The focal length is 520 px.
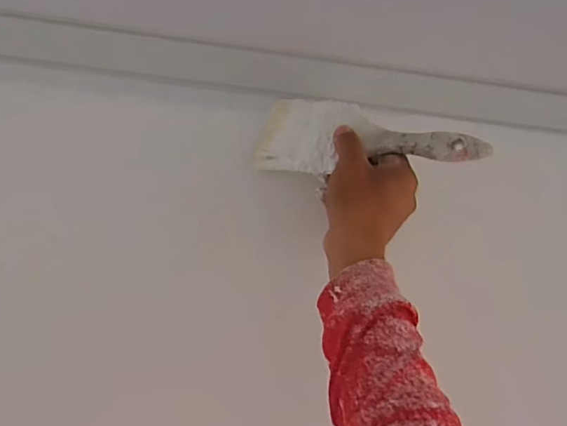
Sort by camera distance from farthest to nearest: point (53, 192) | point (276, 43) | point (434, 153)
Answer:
point (276, 43) → point (53, 192) → point (434, 153)

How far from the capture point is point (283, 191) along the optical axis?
0.603m

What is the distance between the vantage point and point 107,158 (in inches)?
27.32

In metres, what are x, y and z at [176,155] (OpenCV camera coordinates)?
(-0.144, -0.080, 0.721)

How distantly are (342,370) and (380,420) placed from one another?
0.045 meters

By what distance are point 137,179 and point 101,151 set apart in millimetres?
56

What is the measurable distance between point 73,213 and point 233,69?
0.285 metres

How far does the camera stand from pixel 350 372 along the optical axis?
0.343 meters

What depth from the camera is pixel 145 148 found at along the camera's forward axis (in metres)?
0.716

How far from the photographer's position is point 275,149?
48.8 cm

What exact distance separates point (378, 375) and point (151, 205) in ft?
1.466

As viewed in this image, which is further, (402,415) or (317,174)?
(317,174)

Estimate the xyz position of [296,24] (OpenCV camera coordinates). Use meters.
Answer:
(0.018, -0.262, 0.705)

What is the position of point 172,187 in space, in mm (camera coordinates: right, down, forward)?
(-146, -36, 703)

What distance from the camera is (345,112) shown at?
1.575 ft

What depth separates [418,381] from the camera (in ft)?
1.074

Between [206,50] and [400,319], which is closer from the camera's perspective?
[400,319]

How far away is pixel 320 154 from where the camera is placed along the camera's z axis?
46.6cm

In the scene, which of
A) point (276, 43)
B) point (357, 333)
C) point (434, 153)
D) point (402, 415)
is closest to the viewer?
point (402, 415)

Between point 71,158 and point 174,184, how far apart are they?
0.127 m

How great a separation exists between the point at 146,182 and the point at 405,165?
0.394 m

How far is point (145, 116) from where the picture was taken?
2.371 feet
